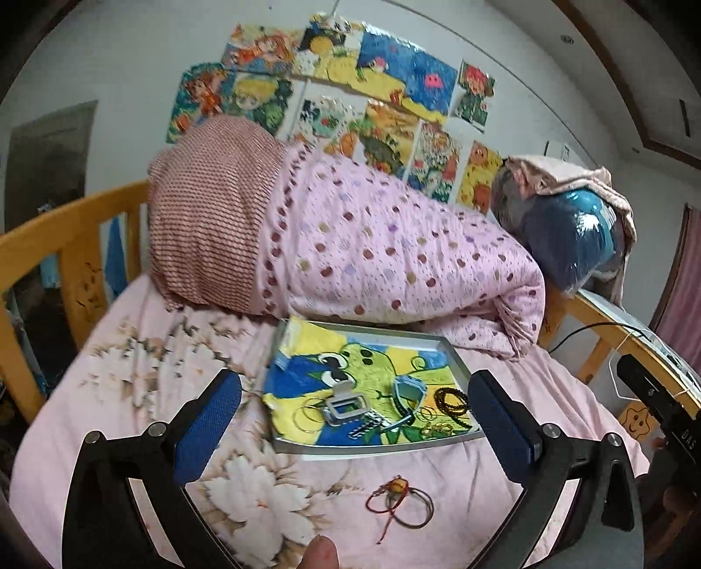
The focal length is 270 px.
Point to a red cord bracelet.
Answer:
[397, 504]

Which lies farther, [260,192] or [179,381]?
[260,192]

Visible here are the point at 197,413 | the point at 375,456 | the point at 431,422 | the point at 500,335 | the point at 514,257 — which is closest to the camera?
the point at 197,413

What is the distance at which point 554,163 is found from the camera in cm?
57.9

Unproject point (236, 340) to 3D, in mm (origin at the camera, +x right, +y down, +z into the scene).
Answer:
(-200, 79, 435)

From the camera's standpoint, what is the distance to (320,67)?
795 mm

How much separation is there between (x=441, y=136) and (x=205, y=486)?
1424 millimetres

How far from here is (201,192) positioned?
1.314 feet

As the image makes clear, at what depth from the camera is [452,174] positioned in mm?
1186

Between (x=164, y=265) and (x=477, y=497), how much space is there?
0.61 metres

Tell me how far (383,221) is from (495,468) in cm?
47.9

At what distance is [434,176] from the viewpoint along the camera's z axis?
1.17 metres

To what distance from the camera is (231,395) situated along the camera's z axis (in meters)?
0.10

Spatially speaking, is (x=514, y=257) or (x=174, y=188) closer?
(x=174, y=188)

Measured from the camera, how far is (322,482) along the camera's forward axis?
0.25 metres

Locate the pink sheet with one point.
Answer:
(132,429)

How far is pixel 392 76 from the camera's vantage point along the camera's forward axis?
878 millimetres

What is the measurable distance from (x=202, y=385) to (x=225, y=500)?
0.568 ft

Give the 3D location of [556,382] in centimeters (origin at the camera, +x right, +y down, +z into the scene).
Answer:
(50.1, 21.4, 49.1)
